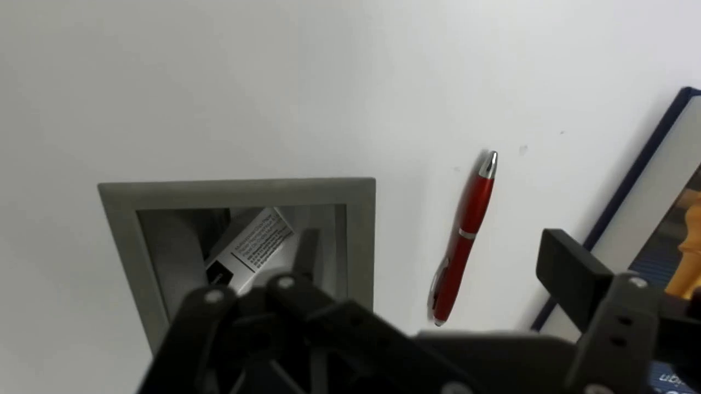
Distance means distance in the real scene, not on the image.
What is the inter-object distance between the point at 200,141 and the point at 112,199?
0.218ft

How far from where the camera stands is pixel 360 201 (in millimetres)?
249

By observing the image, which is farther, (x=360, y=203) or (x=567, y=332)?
(x=567, y=332)

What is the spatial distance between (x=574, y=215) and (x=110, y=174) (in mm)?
291

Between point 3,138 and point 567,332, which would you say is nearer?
point 3,138

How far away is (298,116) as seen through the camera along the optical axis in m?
0.225

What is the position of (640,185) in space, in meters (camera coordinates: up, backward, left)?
(0.009, -0.252, -0.180)

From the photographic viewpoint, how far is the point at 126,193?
0.239m

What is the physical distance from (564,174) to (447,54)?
0.356ft

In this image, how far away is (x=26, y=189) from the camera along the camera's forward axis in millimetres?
239

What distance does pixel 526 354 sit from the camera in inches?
3.51

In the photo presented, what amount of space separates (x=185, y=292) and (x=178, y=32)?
0.665 ft

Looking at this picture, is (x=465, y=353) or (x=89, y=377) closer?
(x=465, y=353)

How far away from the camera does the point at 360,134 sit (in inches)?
9.10

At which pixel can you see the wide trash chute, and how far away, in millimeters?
(361,241), 263 millimeters

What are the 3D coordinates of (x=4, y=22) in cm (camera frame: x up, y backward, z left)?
(8.6, -19.6, 17.0)

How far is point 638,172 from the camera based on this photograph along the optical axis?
251mm

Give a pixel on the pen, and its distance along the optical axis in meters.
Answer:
(478, 204), 0.243 meters

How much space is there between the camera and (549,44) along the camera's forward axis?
212 mm
